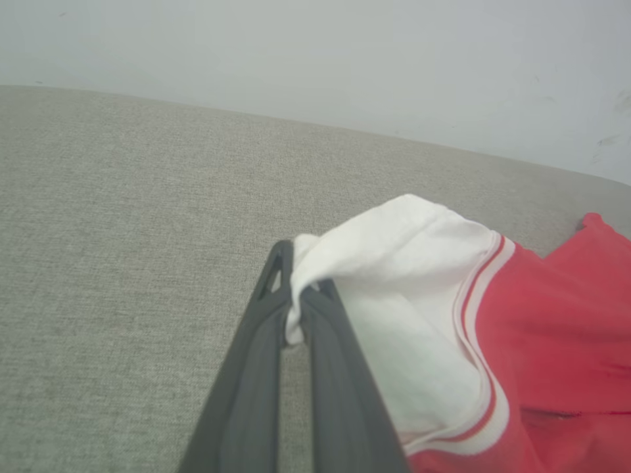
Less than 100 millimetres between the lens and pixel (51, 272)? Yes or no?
No
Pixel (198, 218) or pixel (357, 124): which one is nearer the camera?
Pixel (198, 218)
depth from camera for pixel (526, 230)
~318 millimetres
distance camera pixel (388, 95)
~577 millimetres
